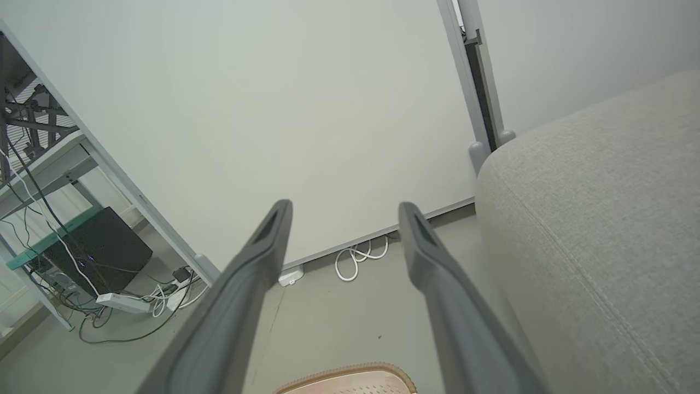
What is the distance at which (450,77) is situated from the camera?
638 millimetres

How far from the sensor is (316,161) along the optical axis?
29.75 inches

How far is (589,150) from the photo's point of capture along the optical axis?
31.6cm

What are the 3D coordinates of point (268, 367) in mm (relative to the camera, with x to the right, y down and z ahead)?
(-214, 468, 717)

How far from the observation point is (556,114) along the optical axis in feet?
2.190

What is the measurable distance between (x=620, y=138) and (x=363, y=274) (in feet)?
2.263

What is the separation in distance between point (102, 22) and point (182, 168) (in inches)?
15.45

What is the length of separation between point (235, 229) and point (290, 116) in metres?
0.427

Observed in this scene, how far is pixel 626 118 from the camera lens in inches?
12.83

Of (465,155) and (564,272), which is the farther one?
(465,155)

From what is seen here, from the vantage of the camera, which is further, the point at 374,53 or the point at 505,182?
the point at 374,53

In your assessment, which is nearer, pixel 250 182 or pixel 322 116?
pixel 322 116

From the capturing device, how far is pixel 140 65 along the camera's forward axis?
647 mm

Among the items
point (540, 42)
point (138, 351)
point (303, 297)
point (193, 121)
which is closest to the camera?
point (540, 42)

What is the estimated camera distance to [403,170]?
2.489 ft

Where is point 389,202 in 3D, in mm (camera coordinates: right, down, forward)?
(127, 22, 812)

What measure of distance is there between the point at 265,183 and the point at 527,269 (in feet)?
2.226

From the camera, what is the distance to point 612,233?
22.8 cm

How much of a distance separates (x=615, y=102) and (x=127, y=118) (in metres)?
1.067

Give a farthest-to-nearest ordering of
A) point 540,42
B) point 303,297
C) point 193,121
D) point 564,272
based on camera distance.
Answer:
point 303,297
point 193,121
point 540,42
point 564,272

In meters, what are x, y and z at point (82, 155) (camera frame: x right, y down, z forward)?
(-0.982, -0.151, 0.954)

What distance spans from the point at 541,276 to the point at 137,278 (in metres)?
2.295

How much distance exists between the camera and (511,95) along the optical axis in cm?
65.4
